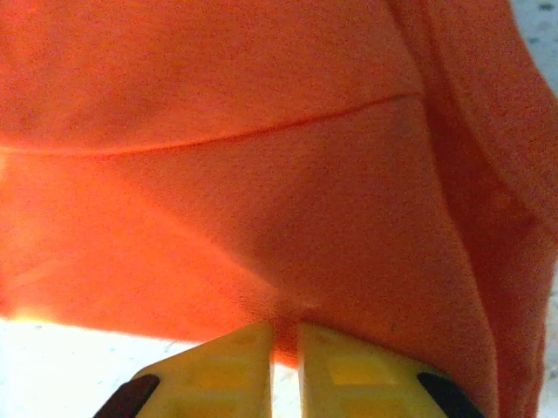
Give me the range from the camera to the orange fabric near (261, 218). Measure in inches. 3.7 in
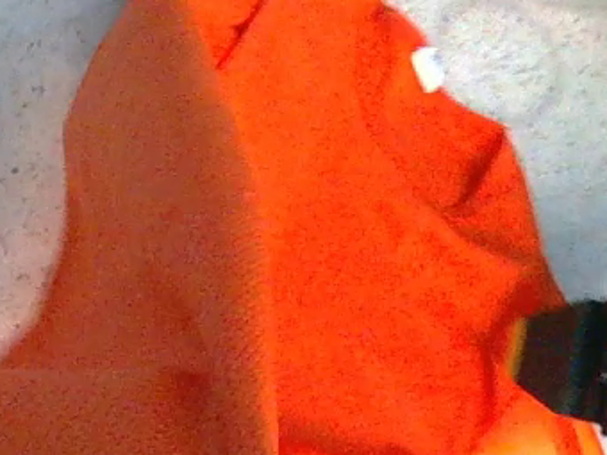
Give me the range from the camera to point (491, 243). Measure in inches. 16.3 in
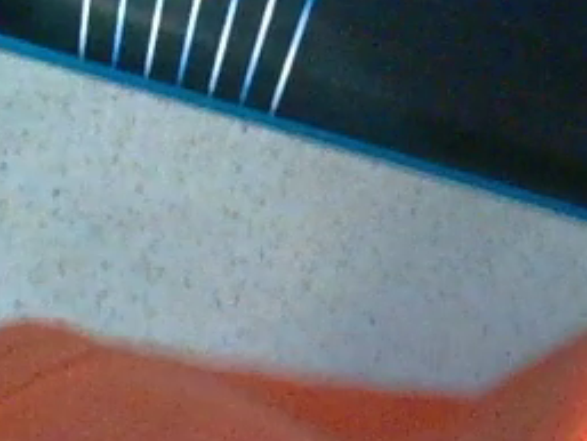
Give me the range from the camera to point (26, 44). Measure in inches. 19.9 in
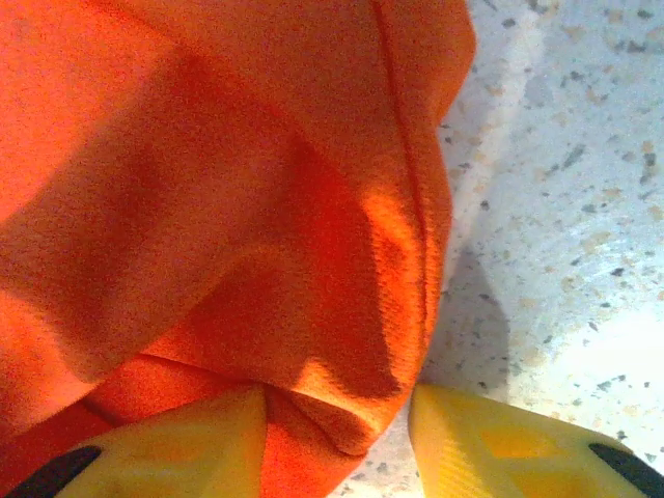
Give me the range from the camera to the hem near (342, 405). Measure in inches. 3.2 in
